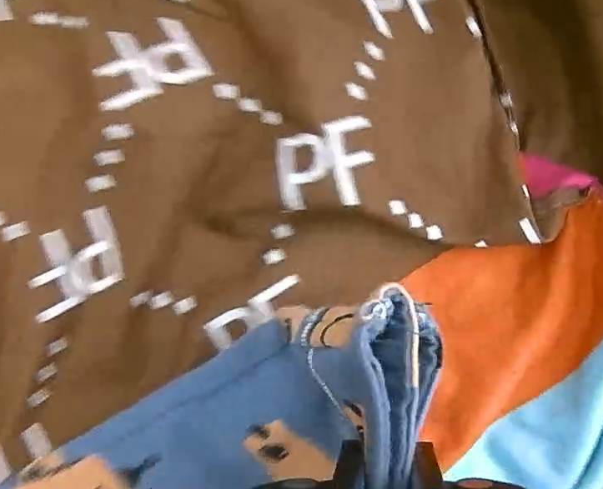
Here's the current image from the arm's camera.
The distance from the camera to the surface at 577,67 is 25 cm.
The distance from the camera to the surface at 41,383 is 20 cm.
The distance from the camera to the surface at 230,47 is 21 cm.
